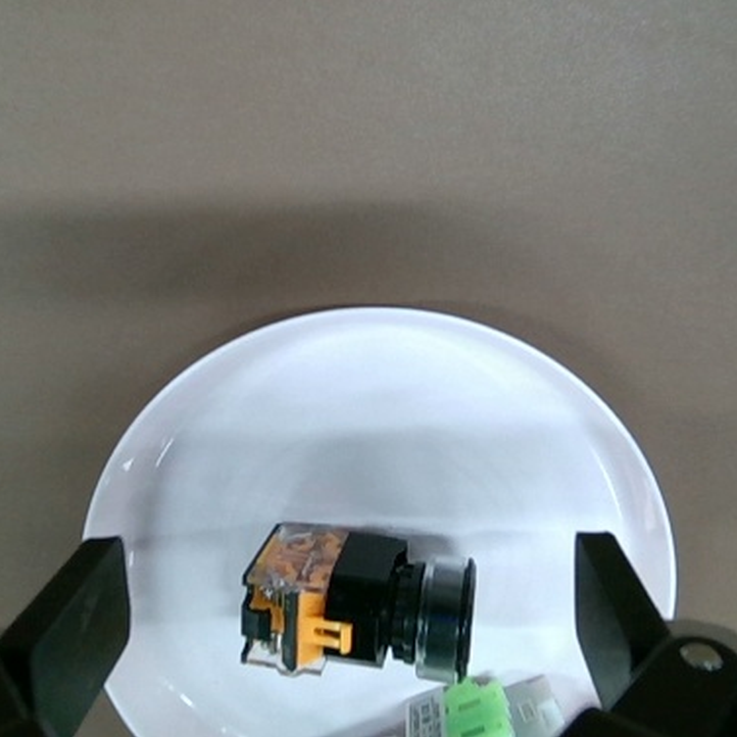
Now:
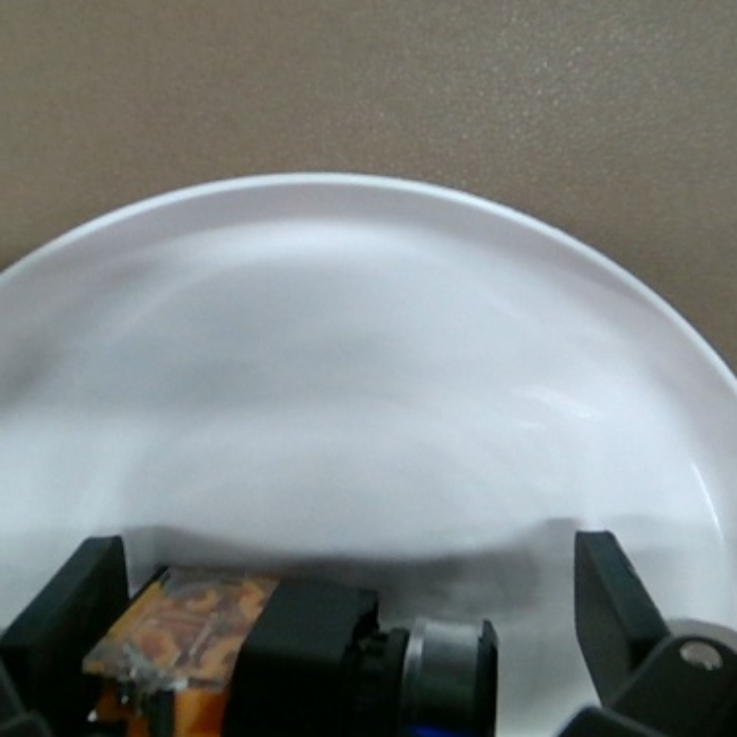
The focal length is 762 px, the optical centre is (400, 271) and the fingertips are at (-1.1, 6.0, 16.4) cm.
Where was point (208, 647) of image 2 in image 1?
[313, 570]
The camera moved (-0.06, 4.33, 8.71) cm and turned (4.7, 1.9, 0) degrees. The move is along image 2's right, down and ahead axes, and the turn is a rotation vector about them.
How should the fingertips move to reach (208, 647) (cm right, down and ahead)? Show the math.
Match in image 1: (313, 570)
Lens distortion: small
Corrected for the turn = (313, 570) rotated by (-4.7, -1.9, 0) degrees = (284, 646)
Disparity in x = 284 - 208 = 76 px
Pixels from centre = 284 - 400 = -116 px
Depth = (focal length · move right - pixels from centre · move ahead) / disparity = (762 · (-0.06) - (-116) · 8.71) / 76 = (-45.72 - (-1010.36)) / 76 = 964.64 / 76 = 12.7 cm
Right of the camera = (x - centre x) · depth / focal length = (208 - 400) · 12.7 / 762 = -3.2 cm
Down from the camera = (y - centre y) · depth / focal length = (647 - 271) · 12.7 / 762 = 6.3 cm
Offset = (right, down, depth) - fingertips = (-3.2, 6.3, 12.7) - (-1.1, 6.0, 16.4) = (-2.1, 0.3, -3.7) cm
Between the fingers? maybe
